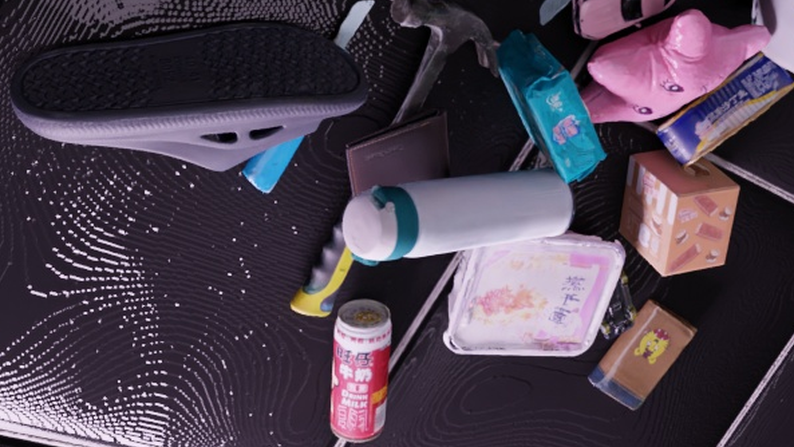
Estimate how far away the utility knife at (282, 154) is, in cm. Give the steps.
Edge pixels: (374, 3), (251, 186)
True size across the line of sight ≈ 18.9 cm
Size in pixels = sqrt((374 - 251)^2 + (186 - 3)^2) = 220 px
Focal length ≈ 1230 px
Depth = focal length * true size / size in pixels = 1230 * 18.9 / 220 = 105.7 cm
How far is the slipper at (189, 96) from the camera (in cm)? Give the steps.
Edge pixels: (20, 123), (363, 75)
True size across the line of sight ≈ 27.5 cm
Size in pixels = sqrt((363 - 20)^2 + (123 - 75)^2) = 346 px
Depth = focal length * true size / size in pixels = 1230 * 27.5 / 346 = 97.8 cm
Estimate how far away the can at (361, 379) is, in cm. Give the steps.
Edge pixels: (363, 299), (357, 442)
True size across the line of sight ≈ 13.8 cm
Size in pixels = sqrt((363 - 357)^2 + (442 - 299)^2) = 143 px
Depth = focal length * true size / size in pixels = 1230 * 13.8 / 143 = 118.7 cm
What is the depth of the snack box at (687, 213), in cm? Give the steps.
Edge pixels: (664, 152), (665, 277)
True size across the line of sight ≈ 12.8 cm
Size in pixels = sqrt((665 - 664)^2 + (277 - 152)^2) = 125 px
Depth = focal length * true size / size in pixels = 1230 * 12.8 / 125 = 126.0 cm
